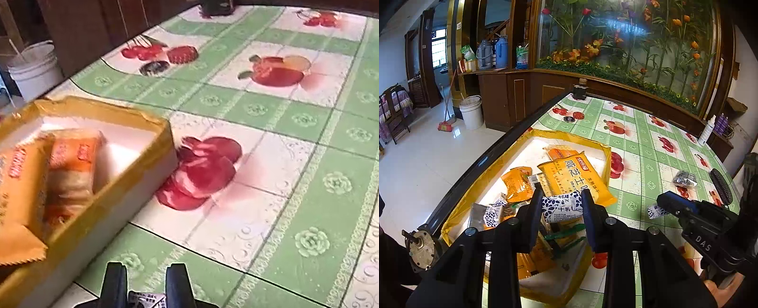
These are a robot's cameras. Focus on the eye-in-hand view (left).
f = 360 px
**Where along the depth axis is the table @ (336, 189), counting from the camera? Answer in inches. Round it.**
10

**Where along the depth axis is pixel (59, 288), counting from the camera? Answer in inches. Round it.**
8

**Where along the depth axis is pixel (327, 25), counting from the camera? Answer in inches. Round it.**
19

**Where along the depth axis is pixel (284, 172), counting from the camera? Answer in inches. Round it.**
10

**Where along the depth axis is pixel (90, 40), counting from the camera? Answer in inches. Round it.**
60

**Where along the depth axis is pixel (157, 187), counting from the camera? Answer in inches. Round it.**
10

